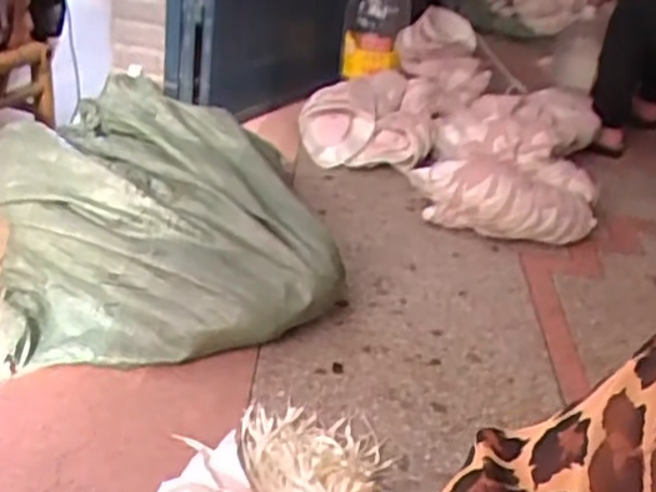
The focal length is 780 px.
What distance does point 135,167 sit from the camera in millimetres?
1450

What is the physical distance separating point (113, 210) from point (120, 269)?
12.3 centimetres

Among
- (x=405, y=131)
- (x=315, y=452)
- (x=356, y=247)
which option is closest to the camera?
(x=315, y=452)

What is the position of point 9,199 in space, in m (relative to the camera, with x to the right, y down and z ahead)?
(-0.579, -0.085, 1.414)

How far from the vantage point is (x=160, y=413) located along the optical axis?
3.991 feet

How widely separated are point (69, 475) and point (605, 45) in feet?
7.18

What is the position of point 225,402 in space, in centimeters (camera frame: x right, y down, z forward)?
(-16.7, 25.5, 126.8)

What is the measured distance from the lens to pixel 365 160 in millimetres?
2173

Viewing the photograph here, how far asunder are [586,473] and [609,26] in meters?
2.56

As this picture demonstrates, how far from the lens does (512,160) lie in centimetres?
192.4

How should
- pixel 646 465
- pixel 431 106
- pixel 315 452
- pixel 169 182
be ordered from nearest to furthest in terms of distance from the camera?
pixel 646 465 → pixel 315 452 → pixel 169 182 → pixel 431 106

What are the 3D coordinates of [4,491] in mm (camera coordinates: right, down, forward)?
(-438, 332, 1051)

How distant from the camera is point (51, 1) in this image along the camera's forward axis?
1914mm

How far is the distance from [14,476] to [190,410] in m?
0.28

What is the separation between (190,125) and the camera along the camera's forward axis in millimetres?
1528

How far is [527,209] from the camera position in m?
1.82

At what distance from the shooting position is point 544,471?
287mm

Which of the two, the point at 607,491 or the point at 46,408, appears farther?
the point at 46,408

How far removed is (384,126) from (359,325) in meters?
0.89

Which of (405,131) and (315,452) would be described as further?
(405,131)

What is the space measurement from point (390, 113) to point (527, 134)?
0.40 metres

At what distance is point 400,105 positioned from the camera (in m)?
2.28
